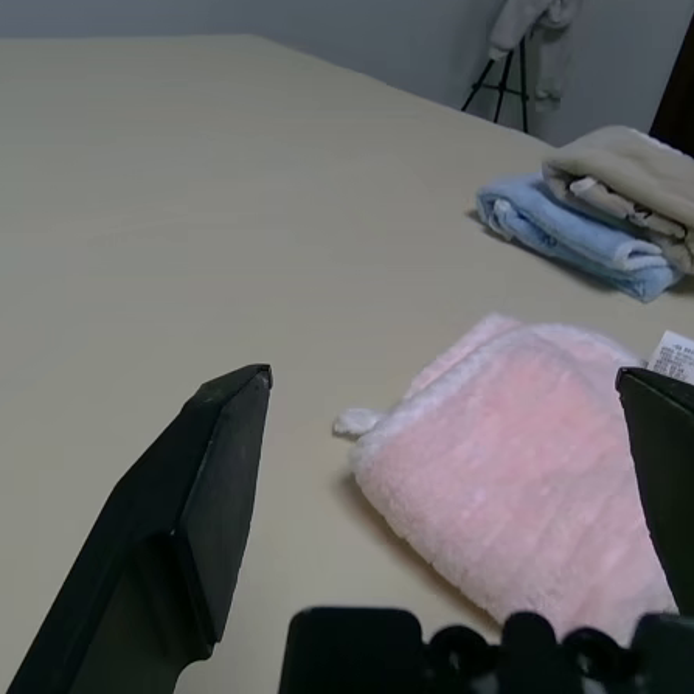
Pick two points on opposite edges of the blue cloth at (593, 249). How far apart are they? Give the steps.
Physical size ≈ 16.0 cm
Endpoints: (489, 185), (662, 292)
Size in pixels = √((662 - 489)² + (292 - 185)²) = 203 px
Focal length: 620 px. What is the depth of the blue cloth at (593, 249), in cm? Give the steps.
Distance from the camera = focal length · physical size / size in pixels = 620 · 16.0 / 203 = 48.9 cm
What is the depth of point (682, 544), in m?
0.092
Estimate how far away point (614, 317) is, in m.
0.431
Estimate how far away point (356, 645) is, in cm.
6.1
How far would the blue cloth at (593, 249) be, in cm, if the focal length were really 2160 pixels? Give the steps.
Distance from the camera = focal length · physical size / size in pixels = 2160 · 16.0 / 203 = 170.2 cm
